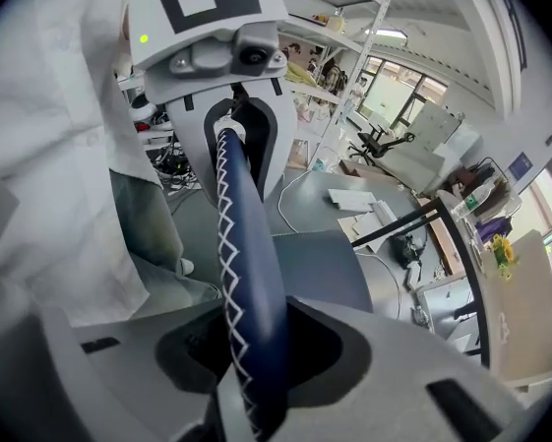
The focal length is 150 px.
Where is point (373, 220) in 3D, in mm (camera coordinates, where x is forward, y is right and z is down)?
(1348, 966, -12)

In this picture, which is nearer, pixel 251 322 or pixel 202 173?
pixel 251 322

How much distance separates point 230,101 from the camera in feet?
0.309

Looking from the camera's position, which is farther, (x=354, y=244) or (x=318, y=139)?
(x=318, y=139)

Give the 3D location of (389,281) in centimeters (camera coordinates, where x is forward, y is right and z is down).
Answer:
(105.9, 96.9, 50.1)

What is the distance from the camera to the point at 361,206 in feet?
4.527

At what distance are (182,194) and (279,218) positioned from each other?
0.776 m

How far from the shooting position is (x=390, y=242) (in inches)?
49.87

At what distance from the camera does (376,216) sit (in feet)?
4.570

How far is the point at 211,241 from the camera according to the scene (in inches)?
35.29

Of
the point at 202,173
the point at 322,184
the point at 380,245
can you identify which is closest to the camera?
the point at 202,173

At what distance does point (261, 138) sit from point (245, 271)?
4.44 inches

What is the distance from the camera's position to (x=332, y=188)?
146.7 centimetres

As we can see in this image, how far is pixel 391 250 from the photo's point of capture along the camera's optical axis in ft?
4.014

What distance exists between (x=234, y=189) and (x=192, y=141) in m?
0.058

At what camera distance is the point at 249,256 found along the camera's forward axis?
0.255ft

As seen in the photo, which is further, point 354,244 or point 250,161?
point 354,244

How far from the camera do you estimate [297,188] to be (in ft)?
4.372

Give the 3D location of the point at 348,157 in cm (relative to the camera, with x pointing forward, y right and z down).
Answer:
(271.9, 146.3, -125.1)

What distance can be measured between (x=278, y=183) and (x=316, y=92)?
2.626 ft

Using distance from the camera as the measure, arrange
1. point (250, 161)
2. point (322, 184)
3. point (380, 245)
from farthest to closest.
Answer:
1. point (322, 184)
2. point (380, 245)
3. point (250, 161)

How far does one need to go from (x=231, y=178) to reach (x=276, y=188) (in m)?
1.211
